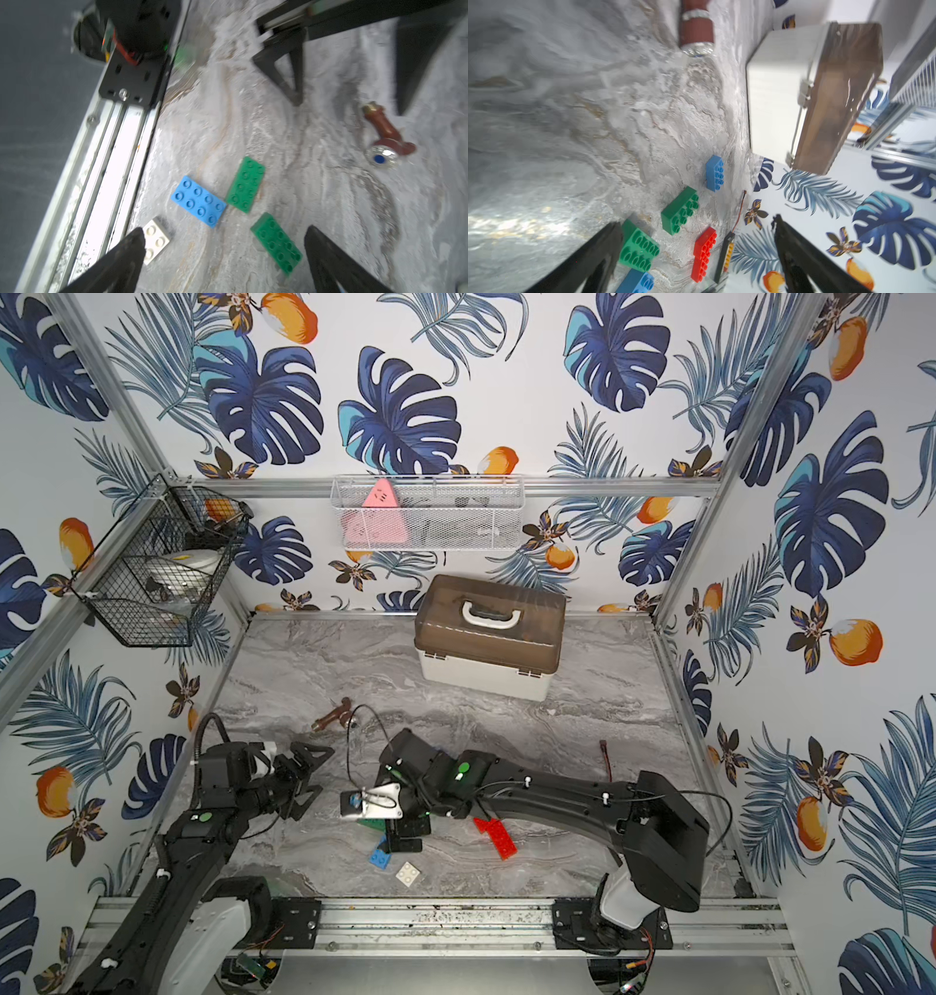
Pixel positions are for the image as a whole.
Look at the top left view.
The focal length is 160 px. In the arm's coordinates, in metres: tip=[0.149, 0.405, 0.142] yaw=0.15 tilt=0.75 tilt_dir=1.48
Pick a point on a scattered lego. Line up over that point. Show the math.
Scattered lego: pixel (198, 201)
Going straight down, the gripper lands at: (208, 210)
Offset right in the picture ≈ -0.012 m
Offset up in the picture ≈ 0.011 m
Picture right, in the arm's axes = (cos(yaw), sin(yaw)) = (cos(0.15), sin(0.15)) = (0.989, 0.149)
Picture up, in the arm's axes = (-sin(yaw), cos(yaw)) = (-0.149, 0.989)
Move = offset right * picture right + offset up * picture up = -0.012 * (0.989, 0.149) + 0.011 * (-0.149, 0.989) = (-0.014, 0.009) m
New position = tip + move = (0.149, 0.405) + (-0.014, 0.009) = (0.135, 0.414) m
Distance to move = sqrt((-0.014)^2 + 0.009^2) = 0.017 m
Lined up already (within 0.02 m)? 0.017 < 0.02, so yes
